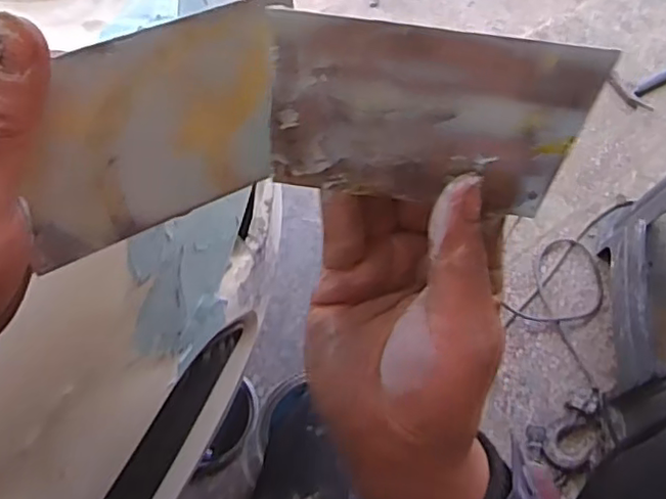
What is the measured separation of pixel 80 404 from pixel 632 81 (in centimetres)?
124.1

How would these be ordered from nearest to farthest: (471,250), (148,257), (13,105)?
(13,105), (471,250), (148,257)

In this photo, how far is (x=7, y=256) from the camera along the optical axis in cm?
22.8

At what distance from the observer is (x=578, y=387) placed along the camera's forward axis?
101.1cm

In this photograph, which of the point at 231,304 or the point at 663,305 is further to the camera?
the point at 663,305

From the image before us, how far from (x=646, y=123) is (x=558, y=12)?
35.0 cm

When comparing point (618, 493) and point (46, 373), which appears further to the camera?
point (618, 493)

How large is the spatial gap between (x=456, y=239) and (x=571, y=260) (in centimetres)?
95.0

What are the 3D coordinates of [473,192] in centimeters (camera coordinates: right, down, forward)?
(5.6, -2.3, 24.0)

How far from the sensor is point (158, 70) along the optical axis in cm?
24.5

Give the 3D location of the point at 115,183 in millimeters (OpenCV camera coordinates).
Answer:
(-85, -27, 256)

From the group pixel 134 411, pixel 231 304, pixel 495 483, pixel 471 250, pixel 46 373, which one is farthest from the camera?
pixel 231 304

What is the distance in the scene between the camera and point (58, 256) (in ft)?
0.842

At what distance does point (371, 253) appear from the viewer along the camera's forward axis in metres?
0.291

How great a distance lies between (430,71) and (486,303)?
97 mm

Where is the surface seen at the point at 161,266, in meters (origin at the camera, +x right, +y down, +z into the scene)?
(-0.124, 0.011, 0.476)

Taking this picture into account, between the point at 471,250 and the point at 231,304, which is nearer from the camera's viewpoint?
the point at 471,250

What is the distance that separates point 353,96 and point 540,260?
93.7 centimetres

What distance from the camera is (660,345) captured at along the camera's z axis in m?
1.073

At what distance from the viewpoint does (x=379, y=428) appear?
275 millimetres

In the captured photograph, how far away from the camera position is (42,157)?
243mm

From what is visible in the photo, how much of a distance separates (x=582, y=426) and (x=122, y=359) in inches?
30.87

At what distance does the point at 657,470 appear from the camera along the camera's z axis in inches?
20.01
